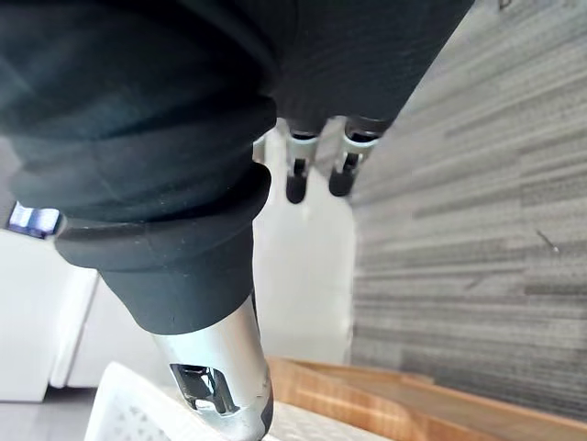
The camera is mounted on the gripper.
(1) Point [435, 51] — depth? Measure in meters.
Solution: 0.061 m
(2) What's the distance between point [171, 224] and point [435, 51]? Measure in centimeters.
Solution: 7.1 cm
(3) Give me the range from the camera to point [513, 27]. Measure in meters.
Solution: 0.677 m
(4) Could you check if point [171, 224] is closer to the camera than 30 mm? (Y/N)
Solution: N
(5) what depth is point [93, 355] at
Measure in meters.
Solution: 0.364 m
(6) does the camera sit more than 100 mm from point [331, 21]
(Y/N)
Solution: N
